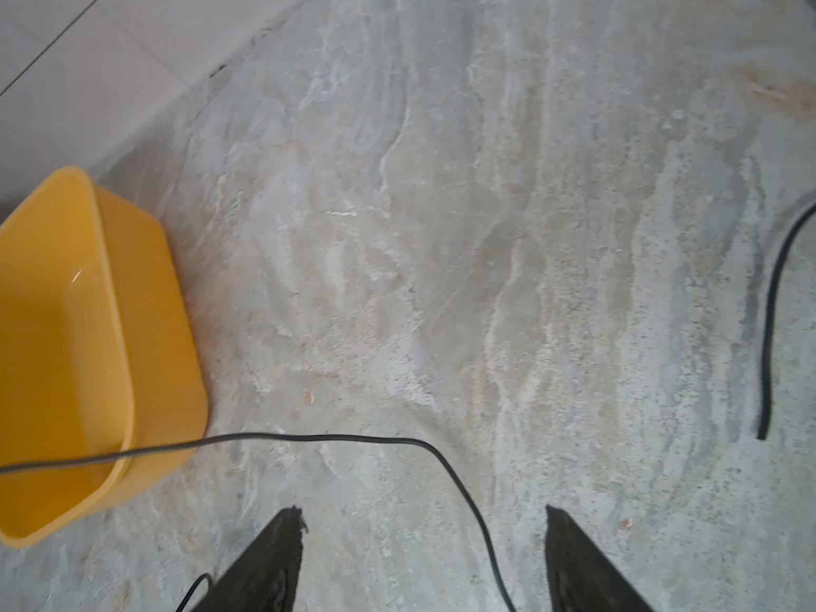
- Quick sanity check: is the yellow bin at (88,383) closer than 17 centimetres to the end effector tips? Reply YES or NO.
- NO
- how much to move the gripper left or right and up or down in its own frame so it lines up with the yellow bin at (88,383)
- 30.3 centimetres to the left, 10.3 centimetres down
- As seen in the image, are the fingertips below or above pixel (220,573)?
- above
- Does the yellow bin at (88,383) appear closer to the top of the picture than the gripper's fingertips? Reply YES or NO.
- YES
